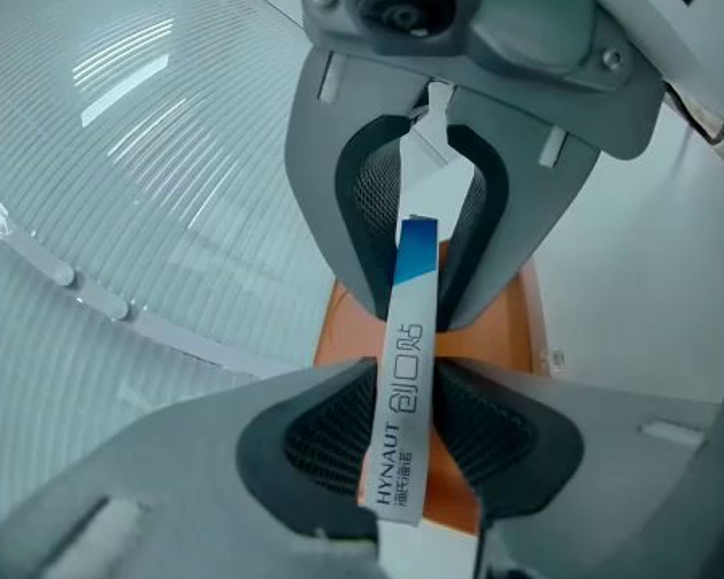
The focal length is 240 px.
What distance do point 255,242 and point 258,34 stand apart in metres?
0.763

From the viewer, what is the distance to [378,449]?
0.239 ft

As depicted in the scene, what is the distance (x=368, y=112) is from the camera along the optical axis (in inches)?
2.80

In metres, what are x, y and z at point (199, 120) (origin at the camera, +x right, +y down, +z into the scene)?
(-0.377, -0.350, 0.413)

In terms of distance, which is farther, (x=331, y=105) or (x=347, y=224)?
(x=347, y=224)

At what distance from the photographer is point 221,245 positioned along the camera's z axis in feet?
1.393

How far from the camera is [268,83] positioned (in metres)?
0.536

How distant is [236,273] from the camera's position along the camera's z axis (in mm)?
433

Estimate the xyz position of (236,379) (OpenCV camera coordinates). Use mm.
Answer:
(-211, 155, 395)

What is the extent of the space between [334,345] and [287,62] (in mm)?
891

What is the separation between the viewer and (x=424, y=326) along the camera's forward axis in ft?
0.276

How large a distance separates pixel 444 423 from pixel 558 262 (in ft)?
0.671

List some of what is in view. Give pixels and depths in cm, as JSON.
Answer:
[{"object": "bandage box", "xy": [411, 368], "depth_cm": 8.0}]

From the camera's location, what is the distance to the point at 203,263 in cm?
40.0

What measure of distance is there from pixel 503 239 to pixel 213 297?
446 millimetres

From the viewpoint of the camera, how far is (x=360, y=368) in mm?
76

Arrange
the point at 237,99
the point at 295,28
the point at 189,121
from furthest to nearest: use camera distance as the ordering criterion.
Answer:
1. the point at 295,28
2. the point at 237,99
3. the point at 189,121

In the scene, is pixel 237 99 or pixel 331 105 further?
pixel 237 99
